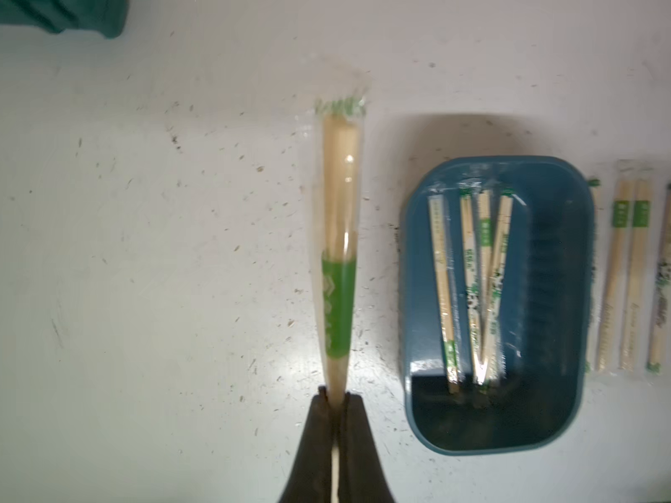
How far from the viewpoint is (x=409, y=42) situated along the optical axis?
0.274 meters

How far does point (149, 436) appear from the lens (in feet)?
0.983

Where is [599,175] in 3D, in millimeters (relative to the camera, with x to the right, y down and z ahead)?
(282, -76, 298)

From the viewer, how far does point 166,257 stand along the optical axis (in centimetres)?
28.2

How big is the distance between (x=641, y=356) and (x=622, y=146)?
0.224 metres

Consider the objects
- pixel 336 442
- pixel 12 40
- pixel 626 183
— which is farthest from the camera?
pixel 626 183

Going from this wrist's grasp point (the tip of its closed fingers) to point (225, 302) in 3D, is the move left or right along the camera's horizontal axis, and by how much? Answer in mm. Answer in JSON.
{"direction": "left", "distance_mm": 114}

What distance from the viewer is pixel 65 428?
0.964 ft

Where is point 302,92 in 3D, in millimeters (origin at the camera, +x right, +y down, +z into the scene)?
(-32, -146, 273)

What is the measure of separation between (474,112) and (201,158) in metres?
0.276

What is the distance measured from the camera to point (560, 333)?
0.885 feet

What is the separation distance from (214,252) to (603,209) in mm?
414

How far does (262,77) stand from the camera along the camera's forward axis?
27.0cm

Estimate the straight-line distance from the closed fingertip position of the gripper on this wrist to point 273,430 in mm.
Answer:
258

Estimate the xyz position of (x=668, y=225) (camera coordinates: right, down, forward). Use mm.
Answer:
(368, -27, 308)

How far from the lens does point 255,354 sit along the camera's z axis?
11.71 inches

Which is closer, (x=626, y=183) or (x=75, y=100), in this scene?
(x=75, y=100)

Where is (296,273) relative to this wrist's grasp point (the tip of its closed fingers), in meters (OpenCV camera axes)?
(-0.041, -0.028, 0.196)

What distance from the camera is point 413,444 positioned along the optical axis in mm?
319

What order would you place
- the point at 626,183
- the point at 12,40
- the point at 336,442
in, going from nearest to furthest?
1. the point at 336,442
2. the point at 12,40
3. the point at 626,183

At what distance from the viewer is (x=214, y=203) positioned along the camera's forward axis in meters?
0.280

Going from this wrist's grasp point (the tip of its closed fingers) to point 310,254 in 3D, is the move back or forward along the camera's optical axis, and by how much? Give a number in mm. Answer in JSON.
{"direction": "forward", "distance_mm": 194}

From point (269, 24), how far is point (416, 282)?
276mm

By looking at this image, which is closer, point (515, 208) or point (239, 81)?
point (239, 81)

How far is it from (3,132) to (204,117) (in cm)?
18.3

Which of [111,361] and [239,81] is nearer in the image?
[239,81]

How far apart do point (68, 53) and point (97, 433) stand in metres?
0.351
